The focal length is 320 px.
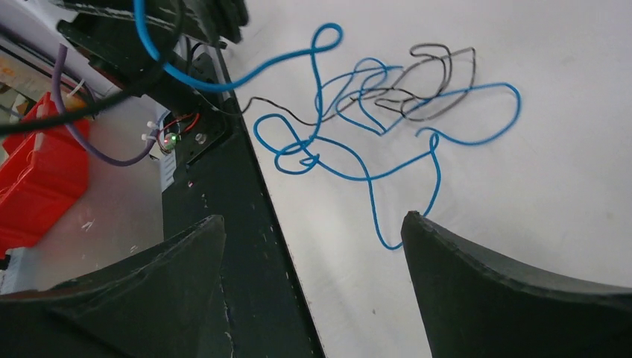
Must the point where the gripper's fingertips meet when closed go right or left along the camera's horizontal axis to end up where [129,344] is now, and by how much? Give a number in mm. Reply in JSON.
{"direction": "left", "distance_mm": 41}

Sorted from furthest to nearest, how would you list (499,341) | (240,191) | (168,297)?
(240,191) > (168,297) > (499,341)

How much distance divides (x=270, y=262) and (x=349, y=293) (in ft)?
0.245

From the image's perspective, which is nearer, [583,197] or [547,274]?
[547,274]

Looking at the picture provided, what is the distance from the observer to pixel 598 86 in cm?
18.3

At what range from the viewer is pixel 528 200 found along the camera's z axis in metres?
0.177

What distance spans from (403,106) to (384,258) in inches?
4.68

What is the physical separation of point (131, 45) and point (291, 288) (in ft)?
0.987

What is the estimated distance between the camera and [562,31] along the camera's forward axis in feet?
0.687

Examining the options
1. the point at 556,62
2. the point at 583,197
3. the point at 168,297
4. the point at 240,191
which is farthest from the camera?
the point at 240,191

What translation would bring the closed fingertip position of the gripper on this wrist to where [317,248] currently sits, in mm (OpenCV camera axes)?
(4, 35, 85)

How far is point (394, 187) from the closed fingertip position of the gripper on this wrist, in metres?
0.095

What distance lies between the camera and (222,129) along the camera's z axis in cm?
36.3

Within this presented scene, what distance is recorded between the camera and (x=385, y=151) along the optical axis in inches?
9.47

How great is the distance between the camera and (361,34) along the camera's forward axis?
1.029 feet

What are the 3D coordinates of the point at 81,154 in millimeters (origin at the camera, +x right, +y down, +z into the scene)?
(-397, -37, 544)

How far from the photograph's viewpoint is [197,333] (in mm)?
112

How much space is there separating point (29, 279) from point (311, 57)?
532 millimetres

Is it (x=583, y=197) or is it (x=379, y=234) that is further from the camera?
(x=379, y=234)

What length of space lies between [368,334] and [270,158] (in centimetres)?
17.8

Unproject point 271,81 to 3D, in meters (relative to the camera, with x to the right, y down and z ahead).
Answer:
(-0.048, -0.108, 0.362)

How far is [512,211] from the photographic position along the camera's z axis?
179 millimetres

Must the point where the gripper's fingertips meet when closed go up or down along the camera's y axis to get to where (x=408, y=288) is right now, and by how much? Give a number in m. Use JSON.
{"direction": "down", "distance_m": 0.049}

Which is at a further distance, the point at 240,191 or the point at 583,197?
the point at 240,191

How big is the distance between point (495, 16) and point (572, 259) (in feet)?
0.603

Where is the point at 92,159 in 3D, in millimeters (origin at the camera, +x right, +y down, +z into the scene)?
(-379, -30, 546)

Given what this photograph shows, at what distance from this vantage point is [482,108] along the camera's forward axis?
215mm
